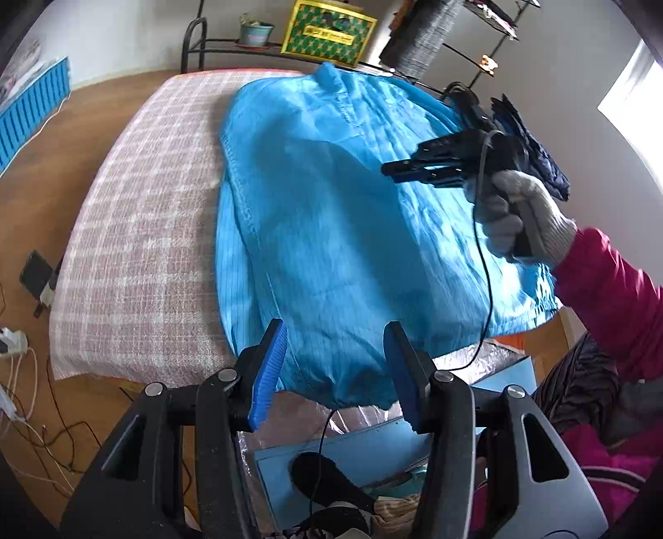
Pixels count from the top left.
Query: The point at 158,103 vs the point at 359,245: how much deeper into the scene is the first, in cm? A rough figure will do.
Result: 8 cm
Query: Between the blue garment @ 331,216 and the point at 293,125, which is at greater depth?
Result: the point at 293,125
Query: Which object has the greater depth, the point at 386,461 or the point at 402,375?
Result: the point at 386,461
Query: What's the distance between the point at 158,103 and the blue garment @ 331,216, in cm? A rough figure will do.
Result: 48 cm
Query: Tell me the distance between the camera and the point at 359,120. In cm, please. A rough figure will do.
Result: 44 cm
